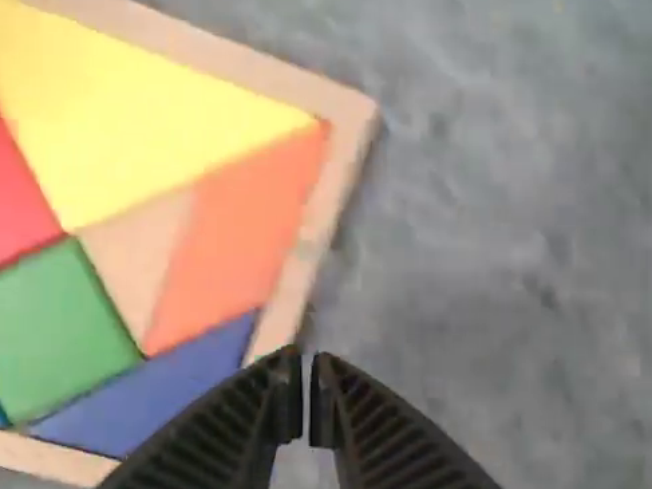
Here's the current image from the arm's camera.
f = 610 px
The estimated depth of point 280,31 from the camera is 16.0cm.
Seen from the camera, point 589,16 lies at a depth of 16.9cm.
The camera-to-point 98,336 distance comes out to 15.1cm.
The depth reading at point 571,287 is 17.6cm.
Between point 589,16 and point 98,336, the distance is 15.5cm.
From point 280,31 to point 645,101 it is 10.4cm.
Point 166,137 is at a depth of 15.1cm.
